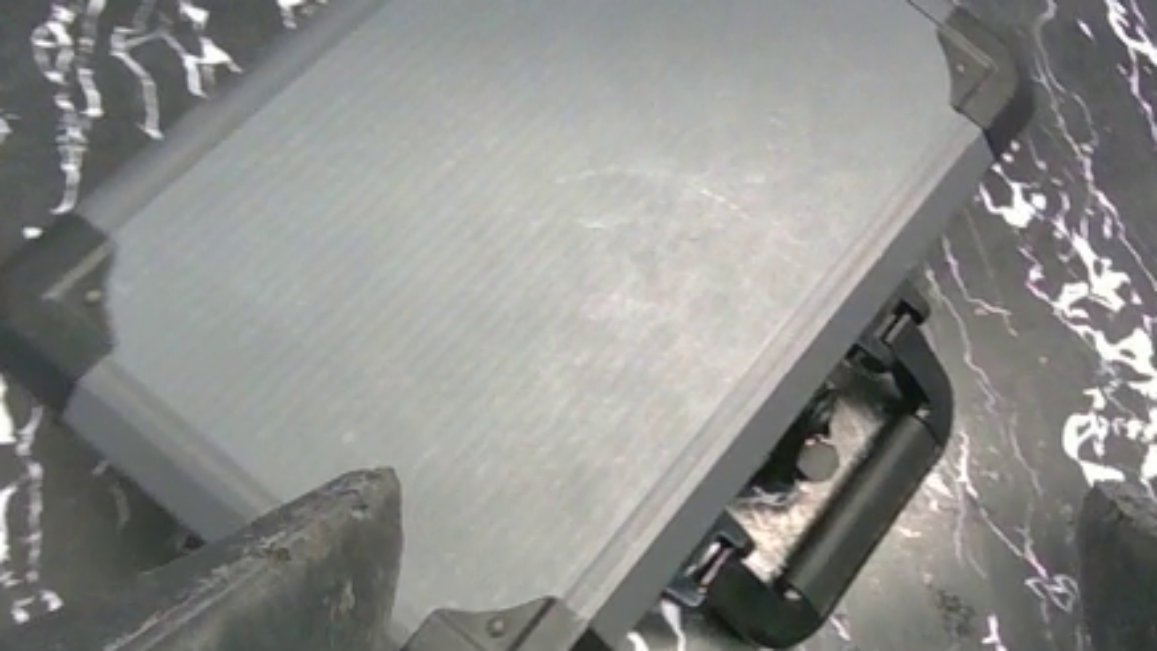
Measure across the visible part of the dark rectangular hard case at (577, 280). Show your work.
True span ≈ 20.7 cm
Edges: (313, 19), (761, 461)
Span in the image = √((761 - 313)² + (461 - 19)²) = 629 px
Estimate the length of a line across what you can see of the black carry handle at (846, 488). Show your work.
True span ≈ 13.6 cm
Edges: (745, 636), (936, 357)
Span in the image = √((936 - 745)² + (636 - 357)²) = 338 px
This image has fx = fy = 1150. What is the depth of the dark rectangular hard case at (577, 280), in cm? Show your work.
Distance from the camera = focal length × true span / span in the image = 1150 × 20.7 / 629 = 37.8 cm
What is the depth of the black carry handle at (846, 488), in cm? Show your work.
Distance from the camera = focal length × true span / span in the image = 1150 × 13.6 / 338 = 46.3 cm
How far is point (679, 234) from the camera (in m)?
0.38
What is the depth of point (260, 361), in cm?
33.5
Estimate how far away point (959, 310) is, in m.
0.51
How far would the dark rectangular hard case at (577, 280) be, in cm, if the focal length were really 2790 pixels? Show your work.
Distance from the camera = focal length × true span / span in the image = 2790 × 20.7 / 629 = 91.8 cm
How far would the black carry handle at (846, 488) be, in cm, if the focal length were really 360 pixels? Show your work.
Distance from the camera = focal length × true span / span in the image = 360 × 13.6 / 338 = 14.5 cm
